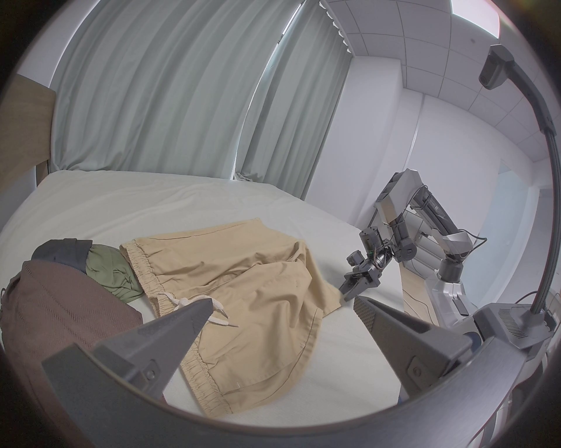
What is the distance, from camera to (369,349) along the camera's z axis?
0.223 metres

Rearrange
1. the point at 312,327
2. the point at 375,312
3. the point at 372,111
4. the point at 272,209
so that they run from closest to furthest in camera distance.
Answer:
1. the point at 375,312
2. the point at 312,327
3. the point at 272,209
4. the point at 372,111

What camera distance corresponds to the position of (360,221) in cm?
239.8

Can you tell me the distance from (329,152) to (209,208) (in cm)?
207.7

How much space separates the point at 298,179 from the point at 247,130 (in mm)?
1099

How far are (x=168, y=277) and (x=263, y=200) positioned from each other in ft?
2.720

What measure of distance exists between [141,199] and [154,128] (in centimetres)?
66.5

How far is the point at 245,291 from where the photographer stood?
268 mm

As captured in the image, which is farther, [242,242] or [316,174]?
[316,174]

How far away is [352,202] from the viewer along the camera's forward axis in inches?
82.38

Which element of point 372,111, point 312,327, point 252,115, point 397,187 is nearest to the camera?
point 312,327

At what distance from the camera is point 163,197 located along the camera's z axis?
1.725 feet

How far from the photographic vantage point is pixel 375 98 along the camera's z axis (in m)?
1.574

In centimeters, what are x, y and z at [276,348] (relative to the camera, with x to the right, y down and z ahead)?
(-0.6, 18.7, 18.6)

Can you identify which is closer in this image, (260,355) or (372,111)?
(260,355)

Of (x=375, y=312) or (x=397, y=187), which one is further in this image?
(x=397, y=187)

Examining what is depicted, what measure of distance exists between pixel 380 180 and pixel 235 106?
2.340m

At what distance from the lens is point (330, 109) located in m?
1.817

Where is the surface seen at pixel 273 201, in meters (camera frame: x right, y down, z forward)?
(-0.045, -0.152, 1.030)

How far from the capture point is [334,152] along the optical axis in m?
2.052

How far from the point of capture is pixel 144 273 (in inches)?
7.27

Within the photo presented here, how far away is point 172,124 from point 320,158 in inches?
77.49

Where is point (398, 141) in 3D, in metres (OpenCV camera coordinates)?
(1.975, -1.371, 1.915)
